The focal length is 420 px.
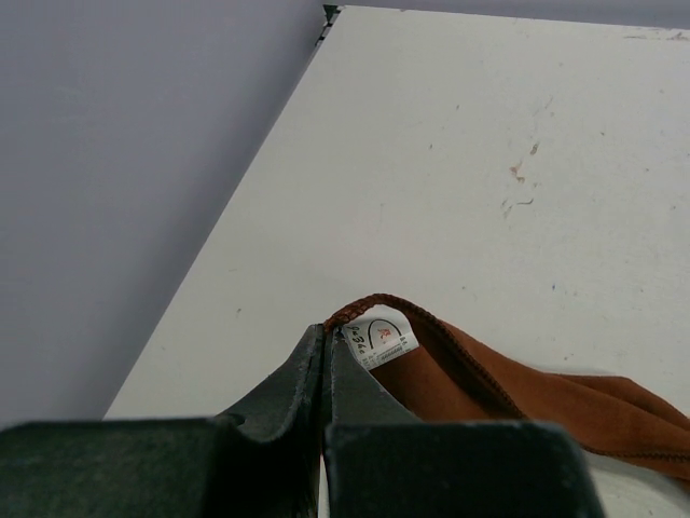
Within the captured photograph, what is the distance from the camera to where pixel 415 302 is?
39.0 centimetres

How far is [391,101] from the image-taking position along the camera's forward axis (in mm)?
506

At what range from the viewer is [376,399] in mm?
83

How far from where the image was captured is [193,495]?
0.098 feet

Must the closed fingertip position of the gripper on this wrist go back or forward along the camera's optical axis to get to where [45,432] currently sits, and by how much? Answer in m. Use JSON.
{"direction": "back", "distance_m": 0.115}

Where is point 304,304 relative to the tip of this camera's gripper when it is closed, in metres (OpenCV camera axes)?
(-0.038, 0.017, 0.264)

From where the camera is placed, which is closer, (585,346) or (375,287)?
(585,346)

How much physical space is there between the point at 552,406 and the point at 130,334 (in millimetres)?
408

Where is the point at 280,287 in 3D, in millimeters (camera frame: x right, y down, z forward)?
(-72, 25, 427)

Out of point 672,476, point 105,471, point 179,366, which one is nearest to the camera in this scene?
point 105,471

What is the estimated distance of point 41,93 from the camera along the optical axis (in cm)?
32.1

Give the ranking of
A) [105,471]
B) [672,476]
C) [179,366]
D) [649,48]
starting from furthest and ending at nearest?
[649,48], [179,366], [672,476], [105,471]

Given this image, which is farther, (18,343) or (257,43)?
(257,43)

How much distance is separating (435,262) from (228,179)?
28.1cm

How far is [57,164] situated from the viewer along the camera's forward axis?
345mm

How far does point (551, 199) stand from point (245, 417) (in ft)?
1.335

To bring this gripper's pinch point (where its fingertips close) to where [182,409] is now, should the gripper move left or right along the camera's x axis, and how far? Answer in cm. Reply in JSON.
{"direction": "left", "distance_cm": 15.1}

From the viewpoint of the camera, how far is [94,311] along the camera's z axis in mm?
410

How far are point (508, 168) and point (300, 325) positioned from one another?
26.4 cm

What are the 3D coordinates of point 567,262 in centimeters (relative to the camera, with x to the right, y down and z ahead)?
(19.5, 0.0, 37.7)

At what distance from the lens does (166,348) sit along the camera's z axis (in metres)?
0.424

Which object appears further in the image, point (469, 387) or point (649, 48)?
point (649, 48)

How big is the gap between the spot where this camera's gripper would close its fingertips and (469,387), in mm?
196

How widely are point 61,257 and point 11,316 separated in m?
0.060

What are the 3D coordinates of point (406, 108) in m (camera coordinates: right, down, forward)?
(0.065, -0.182, 0.497)

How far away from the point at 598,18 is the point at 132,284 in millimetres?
619

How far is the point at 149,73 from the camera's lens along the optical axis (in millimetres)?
400
